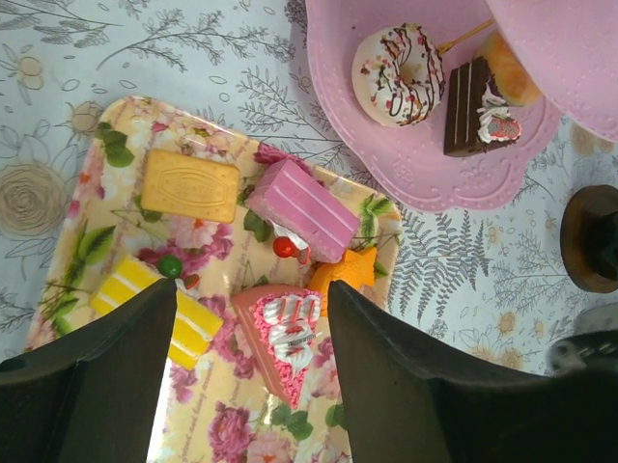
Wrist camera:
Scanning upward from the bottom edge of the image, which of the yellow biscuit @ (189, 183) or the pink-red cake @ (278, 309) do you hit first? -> the pink-red cake
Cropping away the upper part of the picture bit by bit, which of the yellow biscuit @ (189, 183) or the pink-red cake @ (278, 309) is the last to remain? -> the pink-red cake
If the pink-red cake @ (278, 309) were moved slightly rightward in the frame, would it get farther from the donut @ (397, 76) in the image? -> no
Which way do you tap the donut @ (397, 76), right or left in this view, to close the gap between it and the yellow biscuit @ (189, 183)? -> left
